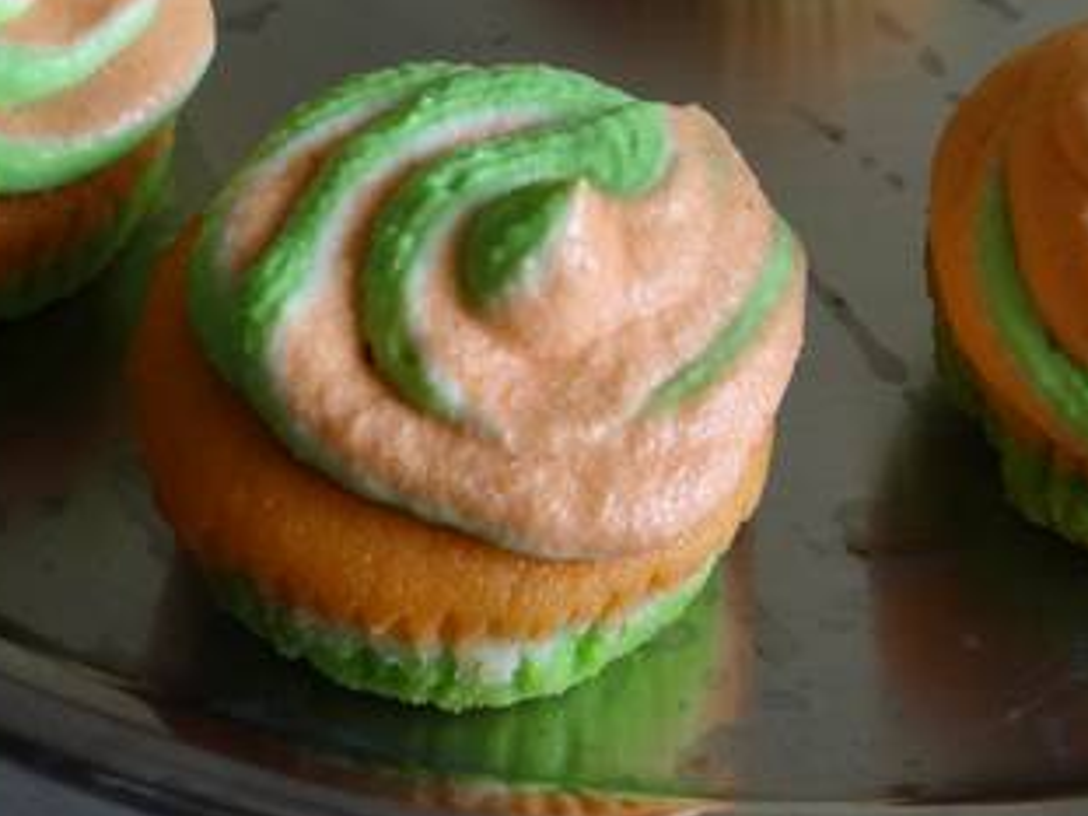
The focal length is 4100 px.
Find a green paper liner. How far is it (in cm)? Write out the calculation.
Location: (446, 660)
Endpoints: (222, 604), (683, 614)
Apparent size = √((683 − 222)² + (614 − 604)²) = 461 px
Real size ≈ 4.8 cm
Distance = focal length × real size ÷ apparent size = 4100 × 4.8 ÷ 461 = 42.7 cm
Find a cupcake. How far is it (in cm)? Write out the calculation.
Location: (467, 379)
Endpoints: (201, 562), (746, 176)
Apparent size = √((746 − 201)² + (562 − 176)²) = 668 px
Real size ≈ 6.9 cm
Distance = focal length × real size ÷ apparent size = 4100 × 6.9 ÷ 668 = 42.4 cm
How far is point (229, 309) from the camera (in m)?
0.425
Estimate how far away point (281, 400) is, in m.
0.418
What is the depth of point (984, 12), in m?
0.528
